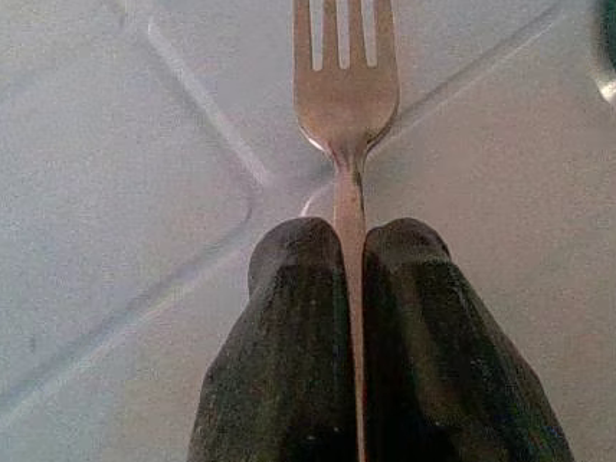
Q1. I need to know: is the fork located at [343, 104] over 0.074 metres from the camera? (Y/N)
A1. Y

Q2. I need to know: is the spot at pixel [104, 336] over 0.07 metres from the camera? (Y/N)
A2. Y

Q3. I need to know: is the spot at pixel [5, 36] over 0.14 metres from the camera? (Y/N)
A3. Y

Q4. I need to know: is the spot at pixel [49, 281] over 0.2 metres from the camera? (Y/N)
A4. N

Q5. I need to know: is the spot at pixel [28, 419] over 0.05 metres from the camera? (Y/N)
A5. Y

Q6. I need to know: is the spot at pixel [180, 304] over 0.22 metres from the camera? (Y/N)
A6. N

